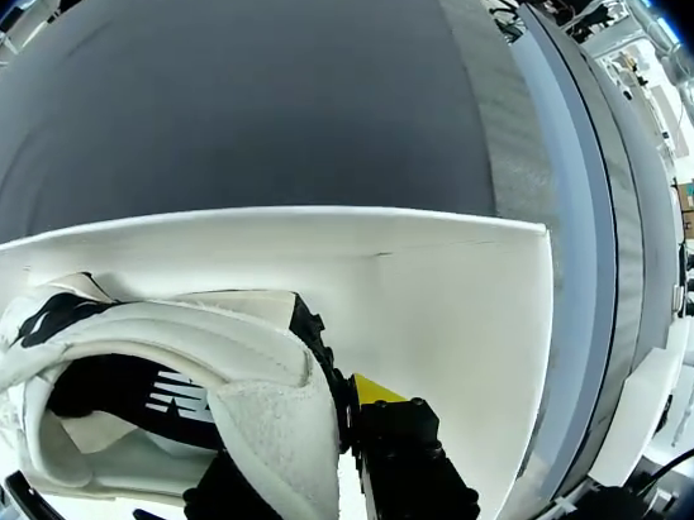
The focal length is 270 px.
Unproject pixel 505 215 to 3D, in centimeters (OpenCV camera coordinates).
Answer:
(15.5, -4.5, 22.6)

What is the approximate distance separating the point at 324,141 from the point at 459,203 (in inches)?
4.83

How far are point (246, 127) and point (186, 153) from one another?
0.05 metres

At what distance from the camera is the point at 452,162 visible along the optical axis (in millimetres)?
215

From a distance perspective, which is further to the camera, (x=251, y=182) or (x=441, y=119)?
(x=441, y=119)

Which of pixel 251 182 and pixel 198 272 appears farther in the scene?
pixel 251 182

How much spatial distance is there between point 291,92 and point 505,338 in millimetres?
225

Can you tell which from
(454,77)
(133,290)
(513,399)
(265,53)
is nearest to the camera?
(513,399)

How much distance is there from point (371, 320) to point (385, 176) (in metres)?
0.11

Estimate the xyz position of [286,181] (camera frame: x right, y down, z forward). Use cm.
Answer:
(-4.3, -5.8, 18.7)

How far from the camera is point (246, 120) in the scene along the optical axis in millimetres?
182

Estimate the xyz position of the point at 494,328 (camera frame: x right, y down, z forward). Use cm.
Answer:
(4.9, 2.2, 7.7)

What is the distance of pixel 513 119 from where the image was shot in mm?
243

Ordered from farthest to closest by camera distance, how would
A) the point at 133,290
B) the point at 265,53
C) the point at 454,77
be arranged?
the point at 454,77, the point at 265,53, the point at 133,290

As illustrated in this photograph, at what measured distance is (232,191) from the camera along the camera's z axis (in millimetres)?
178

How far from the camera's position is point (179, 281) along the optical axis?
0.501 feet

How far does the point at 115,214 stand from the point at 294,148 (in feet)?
0.52

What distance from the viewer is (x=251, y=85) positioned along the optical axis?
184mm

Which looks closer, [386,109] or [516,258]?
[516,258]

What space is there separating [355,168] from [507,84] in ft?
0.88

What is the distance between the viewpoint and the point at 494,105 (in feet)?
0.78

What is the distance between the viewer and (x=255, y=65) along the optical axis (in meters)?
0.18

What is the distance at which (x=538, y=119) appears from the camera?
0.26 meters
